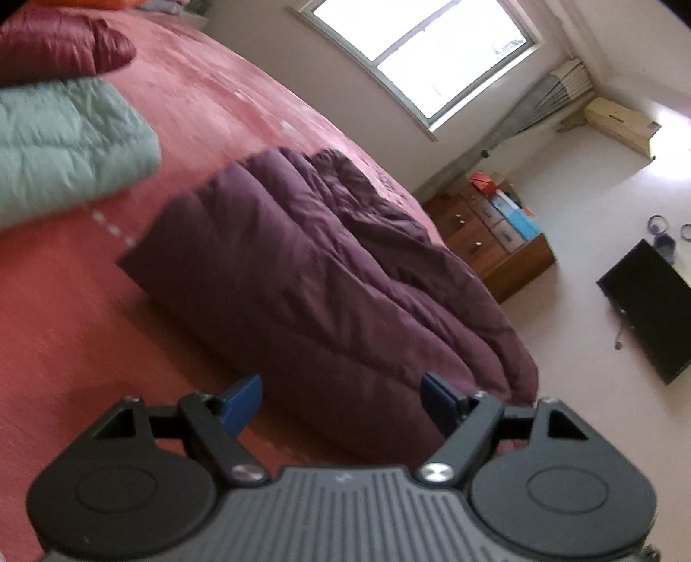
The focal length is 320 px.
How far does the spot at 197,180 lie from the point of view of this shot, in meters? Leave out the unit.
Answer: 0.294
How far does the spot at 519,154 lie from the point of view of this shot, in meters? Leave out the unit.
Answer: 2.109
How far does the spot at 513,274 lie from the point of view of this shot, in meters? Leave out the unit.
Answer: 1.633
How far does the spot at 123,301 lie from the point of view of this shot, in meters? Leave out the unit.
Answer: 0.174
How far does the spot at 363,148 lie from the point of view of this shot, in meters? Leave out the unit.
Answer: 2.144
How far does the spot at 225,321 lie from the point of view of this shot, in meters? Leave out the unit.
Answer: 0.182
